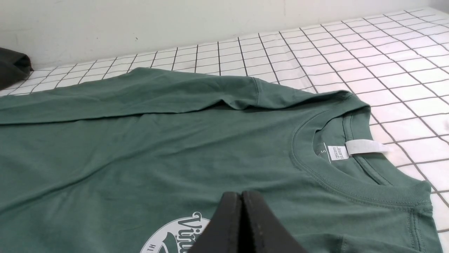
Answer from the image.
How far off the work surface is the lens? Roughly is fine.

231mm

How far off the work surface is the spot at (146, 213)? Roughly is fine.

0mm

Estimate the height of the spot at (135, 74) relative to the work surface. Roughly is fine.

16mm

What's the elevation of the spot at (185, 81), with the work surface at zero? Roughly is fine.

24mm

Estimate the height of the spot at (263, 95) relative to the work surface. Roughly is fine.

15mm

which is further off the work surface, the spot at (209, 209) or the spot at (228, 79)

the spot at (228, 79)

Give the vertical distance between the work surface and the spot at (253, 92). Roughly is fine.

16mm

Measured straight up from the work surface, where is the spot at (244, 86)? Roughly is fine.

17mm

